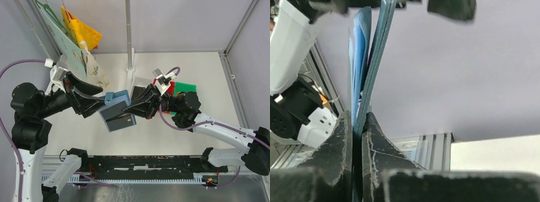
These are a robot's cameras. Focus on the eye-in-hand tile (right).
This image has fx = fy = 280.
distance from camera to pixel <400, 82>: 756 mm.
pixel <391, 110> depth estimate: 807 mm.
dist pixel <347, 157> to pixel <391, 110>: 721 mm.
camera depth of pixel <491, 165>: 673 mm.
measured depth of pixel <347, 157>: 86 mm.
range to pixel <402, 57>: 717 mm.
